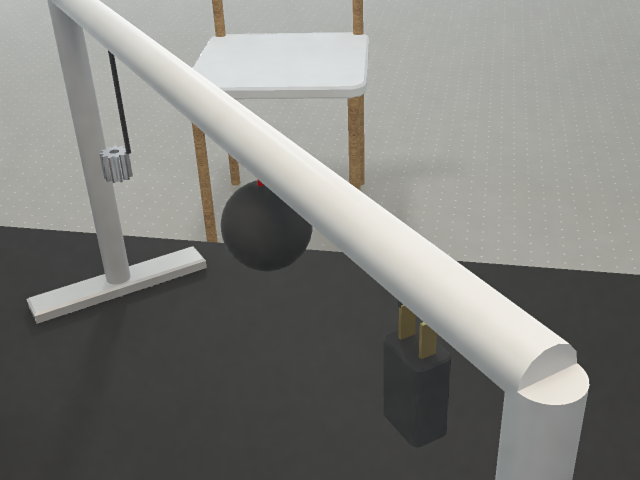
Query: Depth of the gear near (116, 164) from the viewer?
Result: 0.565 m
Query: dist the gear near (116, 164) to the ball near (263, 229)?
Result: 0.243 m
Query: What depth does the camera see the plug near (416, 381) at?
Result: 0.281 m
